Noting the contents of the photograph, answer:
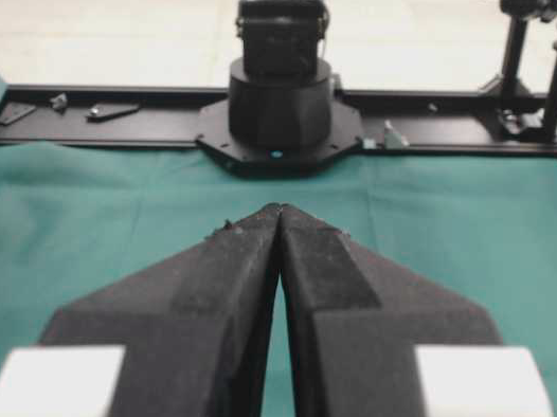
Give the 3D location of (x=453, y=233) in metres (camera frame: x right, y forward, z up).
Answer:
(0.158, 0.607, -0.022)

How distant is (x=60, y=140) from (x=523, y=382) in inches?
27.31

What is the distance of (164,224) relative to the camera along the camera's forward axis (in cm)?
59.1

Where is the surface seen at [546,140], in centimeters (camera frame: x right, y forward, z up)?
(30.9, 77.3, 7.9)

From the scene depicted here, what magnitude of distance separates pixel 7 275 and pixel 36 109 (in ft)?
0.99

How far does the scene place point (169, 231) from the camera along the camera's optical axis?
0.58 metres

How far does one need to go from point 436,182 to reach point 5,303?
41.4 centimetres

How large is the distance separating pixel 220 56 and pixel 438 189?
2.09 metres

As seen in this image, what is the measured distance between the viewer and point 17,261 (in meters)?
0.54

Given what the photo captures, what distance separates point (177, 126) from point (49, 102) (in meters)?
0.16

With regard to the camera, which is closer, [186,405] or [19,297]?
[186,405]

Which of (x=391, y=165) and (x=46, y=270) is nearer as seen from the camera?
(x=46, y=270)

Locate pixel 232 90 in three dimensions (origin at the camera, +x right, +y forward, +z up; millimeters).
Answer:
(-47, 681, 120)

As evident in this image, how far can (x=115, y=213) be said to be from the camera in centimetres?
60.0

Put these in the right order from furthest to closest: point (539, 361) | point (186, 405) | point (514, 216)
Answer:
point (514, 216) → point (539, 361) → point (186, 405)

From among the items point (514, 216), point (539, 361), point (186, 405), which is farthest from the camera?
point (514, 216)

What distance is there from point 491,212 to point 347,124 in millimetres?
188

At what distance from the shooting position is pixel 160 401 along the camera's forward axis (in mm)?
53

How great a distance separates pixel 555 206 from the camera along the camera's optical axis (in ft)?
2.13

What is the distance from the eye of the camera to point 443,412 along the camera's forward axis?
0.05 metres

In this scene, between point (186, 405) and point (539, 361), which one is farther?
point (539, 361)

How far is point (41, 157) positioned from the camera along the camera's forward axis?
661 millimetres

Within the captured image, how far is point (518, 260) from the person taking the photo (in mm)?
582
